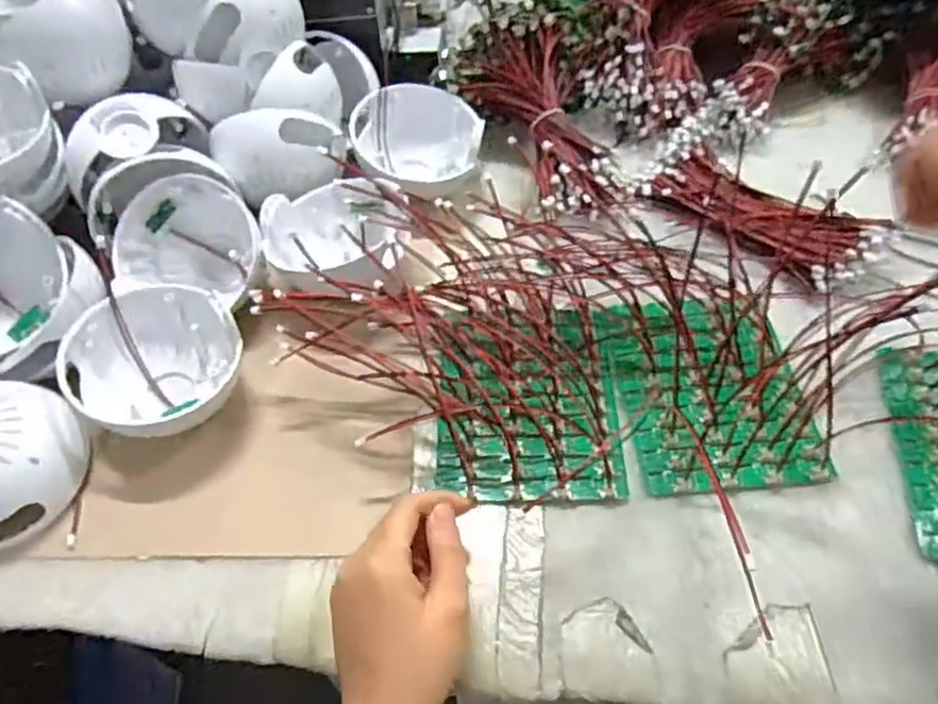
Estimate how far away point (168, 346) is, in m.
0.47
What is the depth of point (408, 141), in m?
0.61
